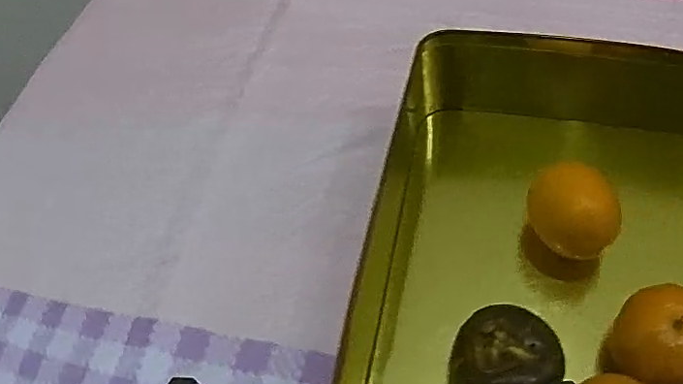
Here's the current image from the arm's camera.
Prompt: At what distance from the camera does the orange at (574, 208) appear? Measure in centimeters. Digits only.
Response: 20.1

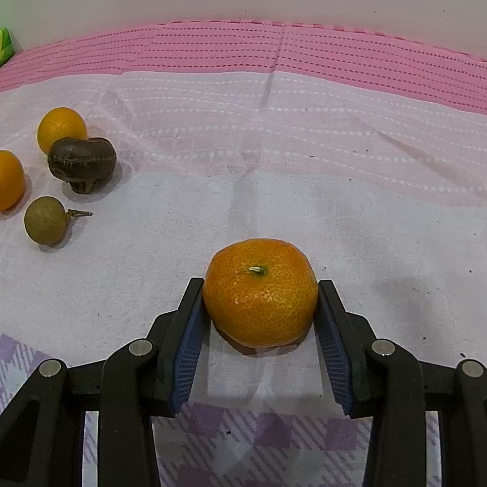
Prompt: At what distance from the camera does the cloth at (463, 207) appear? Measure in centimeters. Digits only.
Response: 15.6

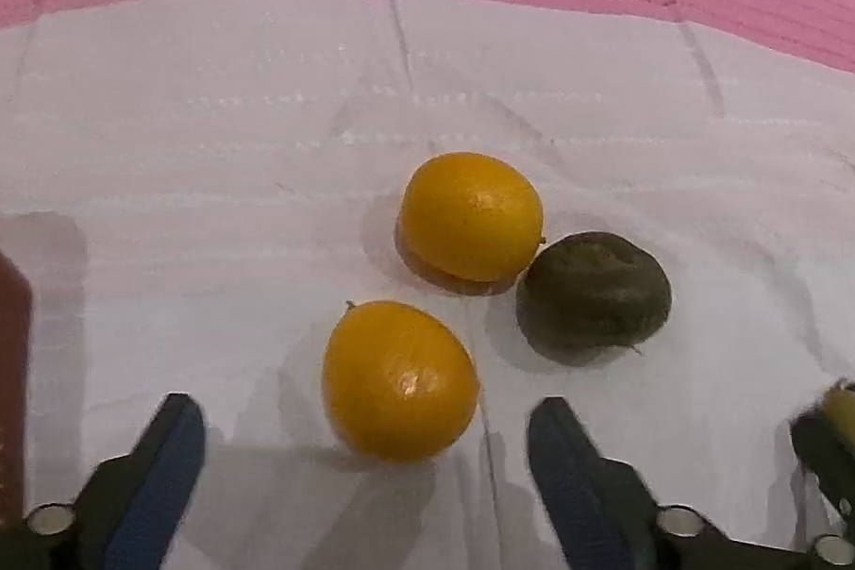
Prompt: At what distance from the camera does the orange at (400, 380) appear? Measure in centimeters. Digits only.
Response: 12.8

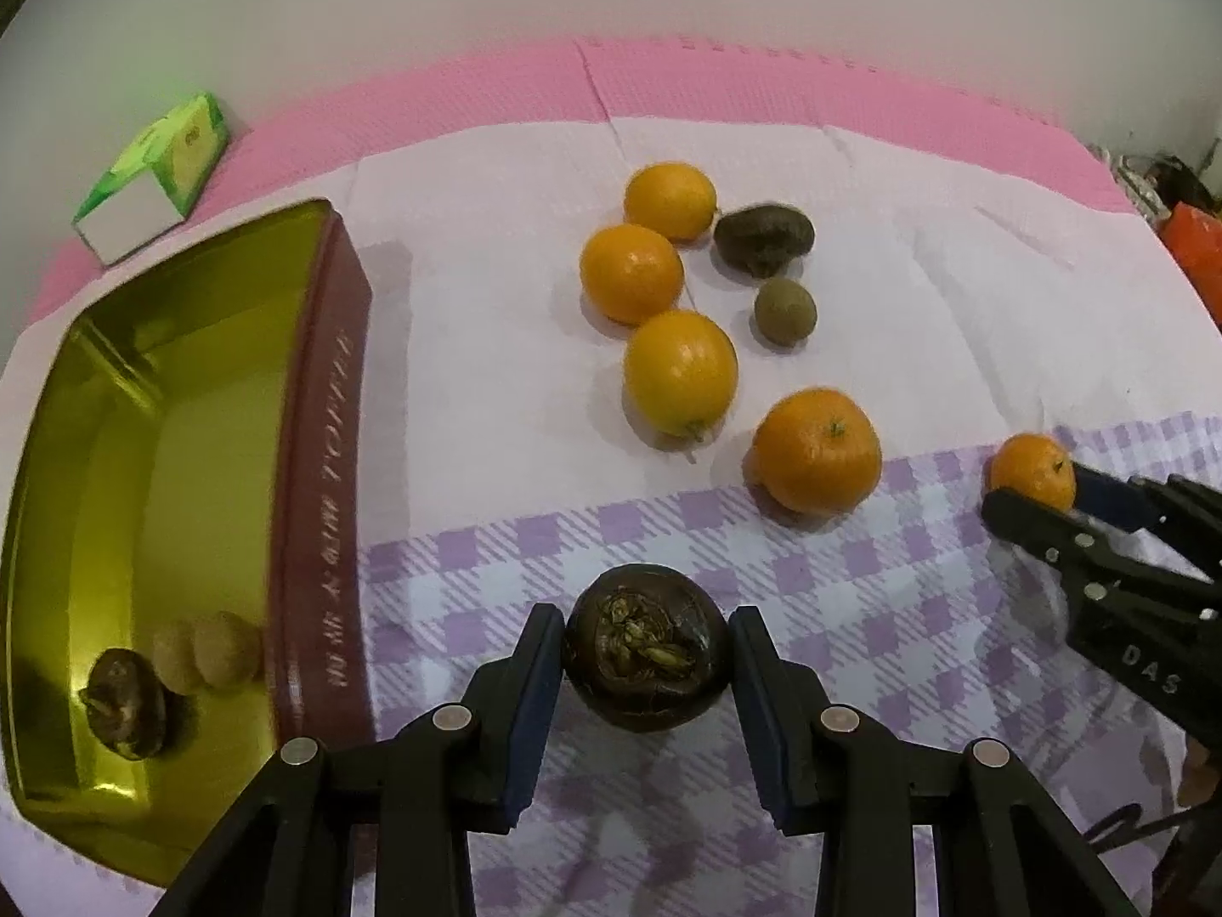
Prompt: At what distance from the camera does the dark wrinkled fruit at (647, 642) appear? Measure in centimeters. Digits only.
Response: 10.7

